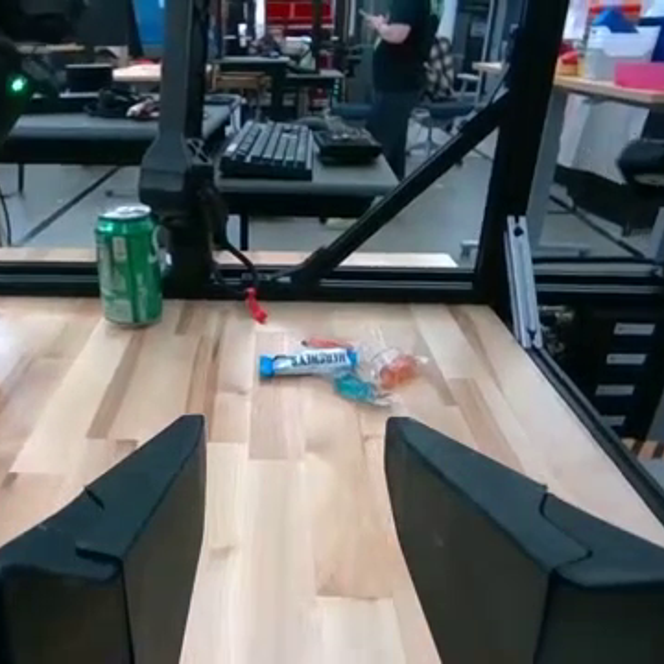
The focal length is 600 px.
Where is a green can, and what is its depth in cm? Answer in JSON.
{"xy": [124, 229], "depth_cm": 60.2}
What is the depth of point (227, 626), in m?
0.323
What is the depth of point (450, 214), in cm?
357.6
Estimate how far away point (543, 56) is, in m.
0.585
